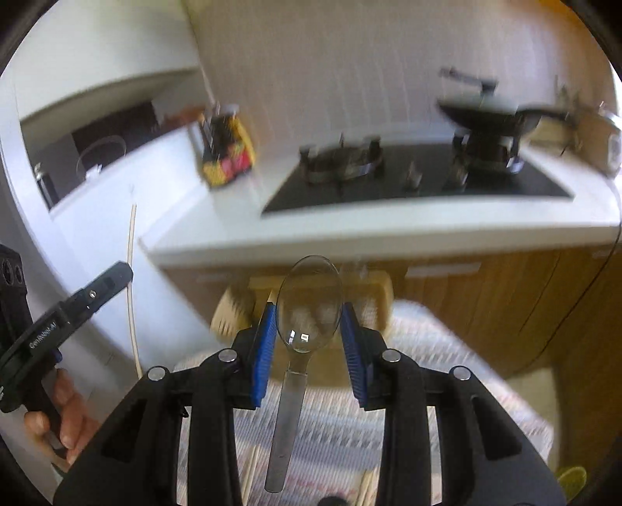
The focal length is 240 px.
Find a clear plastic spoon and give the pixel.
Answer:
(309, 308)

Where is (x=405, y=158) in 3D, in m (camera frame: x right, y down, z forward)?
(0.249, -0.248, 0.555)

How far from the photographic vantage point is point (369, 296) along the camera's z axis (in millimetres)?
233

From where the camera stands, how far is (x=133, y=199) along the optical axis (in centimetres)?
49.9

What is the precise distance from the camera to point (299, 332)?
0.122 meters

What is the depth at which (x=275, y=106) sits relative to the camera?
776mm

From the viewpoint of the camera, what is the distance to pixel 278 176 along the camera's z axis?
0.683 m

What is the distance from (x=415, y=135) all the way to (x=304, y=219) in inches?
22.90

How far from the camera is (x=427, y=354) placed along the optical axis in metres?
0.277

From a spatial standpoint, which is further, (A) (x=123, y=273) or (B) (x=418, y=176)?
(B) (x=418, y=176)

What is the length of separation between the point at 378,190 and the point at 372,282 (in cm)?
28.0

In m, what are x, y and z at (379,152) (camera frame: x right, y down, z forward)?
(0.182, -0.264, 0.567)

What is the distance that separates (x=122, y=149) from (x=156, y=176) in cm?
24.5

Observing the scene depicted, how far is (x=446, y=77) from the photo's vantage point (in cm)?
55.6

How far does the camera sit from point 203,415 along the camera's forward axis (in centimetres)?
5.0

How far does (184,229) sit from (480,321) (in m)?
0.782

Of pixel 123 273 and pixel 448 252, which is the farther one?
pixel 448 252
